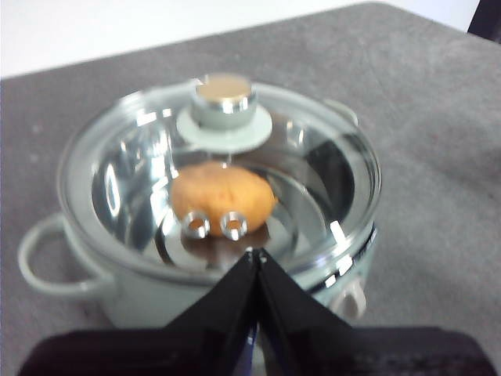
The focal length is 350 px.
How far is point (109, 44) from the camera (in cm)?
70.6
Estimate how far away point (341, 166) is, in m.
0.32
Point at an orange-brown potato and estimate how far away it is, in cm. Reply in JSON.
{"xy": [209, 188], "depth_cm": 30.2}
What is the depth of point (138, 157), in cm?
33.4
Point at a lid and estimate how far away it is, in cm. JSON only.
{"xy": [196, 172], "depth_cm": 32.0}
